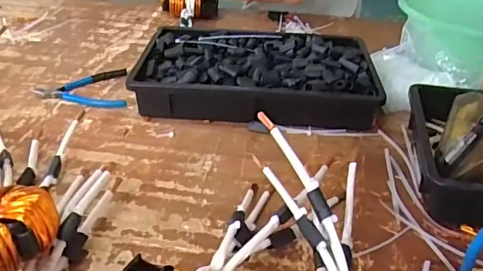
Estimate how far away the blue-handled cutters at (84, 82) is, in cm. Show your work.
Opposite edges: (33, 91), (127, 71)
Actual span ≈ 15.9 cm
Span in the image = √((127 - 33)² + (91 - 71)²) = 96 px
Focal length ≈ 470 px
Depth = focal length × actual span / span in the image = 470 × 15.9 / 96 = 77.8 cm
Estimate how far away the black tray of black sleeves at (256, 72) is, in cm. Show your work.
Opposite edges: (126, 77), (386, 94)
Actual span ≈ 43.3 cm
Span in the image = √((386 - 126)² + (94 - 77)²) = 261 px
Depth = focal length × actual span / span in the image = 470 × 43.3 / 261 = 78.0 cm
